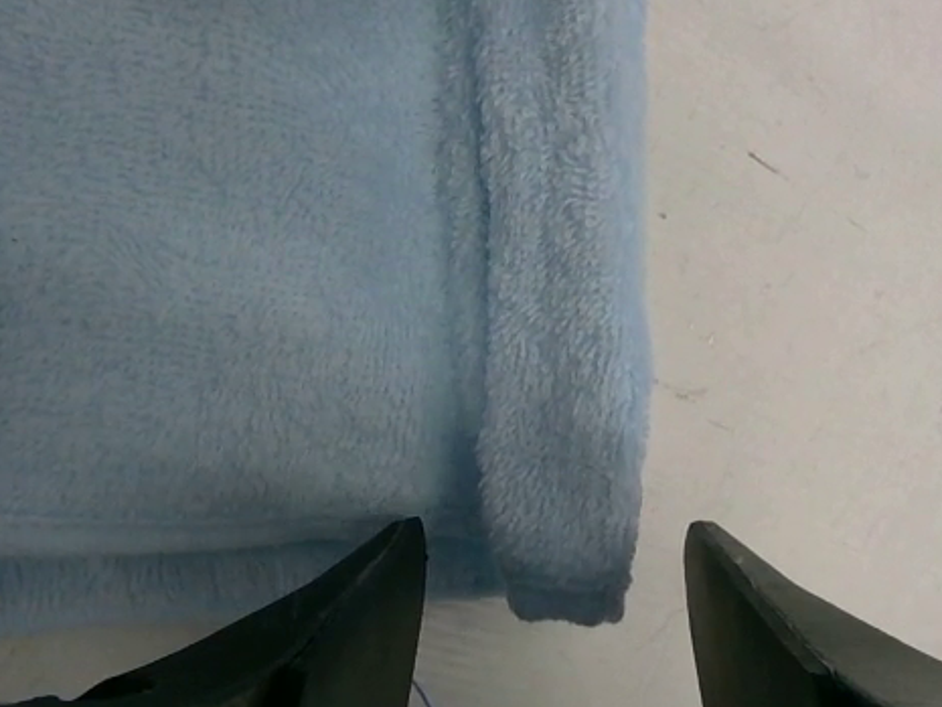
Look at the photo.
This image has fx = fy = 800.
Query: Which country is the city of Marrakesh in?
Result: Marrakesh is in Morocco.
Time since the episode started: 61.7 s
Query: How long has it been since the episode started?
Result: 61.7 s
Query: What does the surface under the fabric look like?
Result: A pale, off-white surface with small marks
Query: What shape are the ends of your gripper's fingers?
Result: Tapered, narrowing toward the tips
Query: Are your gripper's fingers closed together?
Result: No, they're apart.
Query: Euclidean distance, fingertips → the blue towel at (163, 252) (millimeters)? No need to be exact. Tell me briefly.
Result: Approximately 82mm.
